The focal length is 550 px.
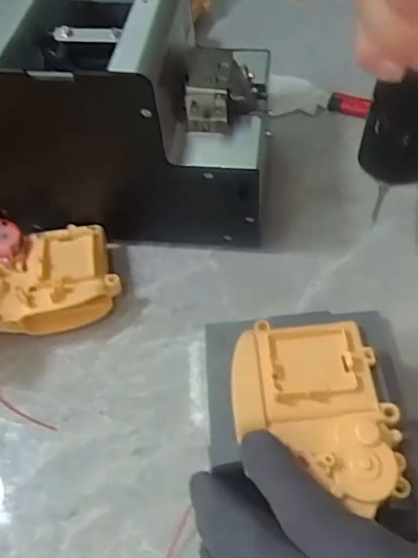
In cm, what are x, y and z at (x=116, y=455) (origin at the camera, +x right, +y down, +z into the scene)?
(-5.1, 9.6, 32.0)

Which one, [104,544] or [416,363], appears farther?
[416,363]

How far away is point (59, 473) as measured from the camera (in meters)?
0.317

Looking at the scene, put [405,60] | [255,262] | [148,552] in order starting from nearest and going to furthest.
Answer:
1. [405,60]
2. [148,552]
3. [255,262]

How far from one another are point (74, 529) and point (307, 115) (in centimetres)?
34.7

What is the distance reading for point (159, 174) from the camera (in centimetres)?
36.5

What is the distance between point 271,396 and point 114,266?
0.550ft

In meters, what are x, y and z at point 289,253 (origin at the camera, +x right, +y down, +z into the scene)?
(0.057, -0.019, 0.385)

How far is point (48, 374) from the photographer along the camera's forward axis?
35.0cm

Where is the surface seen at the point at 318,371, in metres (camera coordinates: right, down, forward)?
(0.054, 0.045, 0.276)

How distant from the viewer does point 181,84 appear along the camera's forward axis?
0.357m

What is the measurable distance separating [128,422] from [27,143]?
18.7cm

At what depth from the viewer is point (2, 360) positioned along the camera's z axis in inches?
14.05

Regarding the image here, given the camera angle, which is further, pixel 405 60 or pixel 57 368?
pixel 57 368

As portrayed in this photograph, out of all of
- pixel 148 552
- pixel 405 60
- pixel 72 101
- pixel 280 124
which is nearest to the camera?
pixel 405 60

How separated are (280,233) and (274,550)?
21.7cm

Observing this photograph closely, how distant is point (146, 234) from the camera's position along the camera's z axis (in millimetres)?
394

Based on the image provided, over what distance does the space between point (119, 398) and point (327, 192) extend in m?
0.212

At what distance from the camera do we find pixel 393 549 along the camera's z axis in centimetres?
22.8

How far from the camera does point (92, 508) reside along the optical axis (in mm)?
306

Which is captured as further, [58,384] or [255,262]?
[255,262]

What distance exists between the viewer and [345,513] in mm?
234

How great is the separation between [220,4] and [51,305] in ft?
1.311
